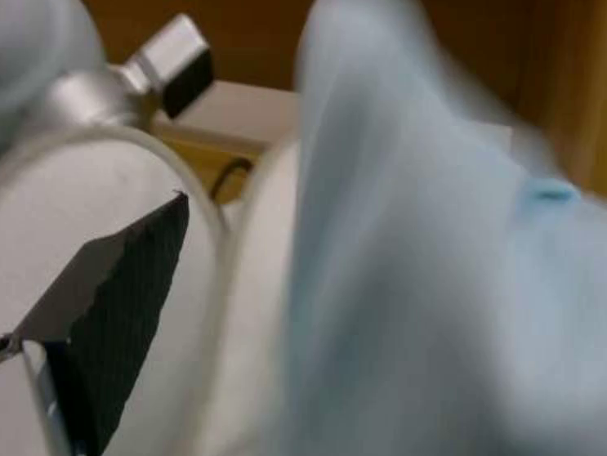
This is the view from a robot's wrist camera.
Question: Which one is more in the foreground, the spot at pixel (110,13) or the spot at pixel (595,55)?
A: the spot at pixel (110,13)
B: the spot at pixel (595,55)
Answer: B

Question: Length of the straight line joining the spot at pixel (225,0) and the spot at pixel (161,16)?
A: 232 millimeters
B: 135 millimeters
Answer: B

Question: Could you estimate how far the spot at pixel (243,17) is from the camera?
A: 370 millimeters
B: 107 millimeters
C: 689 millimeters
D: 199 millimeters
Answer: C

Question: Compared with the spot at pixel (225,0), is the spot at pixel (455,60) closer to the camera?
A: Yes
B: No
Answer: A

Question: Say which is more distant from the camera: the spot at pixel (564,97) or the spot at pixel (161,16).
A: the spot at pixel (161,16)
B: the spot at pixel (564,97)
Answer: A

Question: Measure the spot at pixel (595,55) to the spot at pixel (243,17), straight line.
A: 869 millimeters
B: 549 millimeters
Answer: B

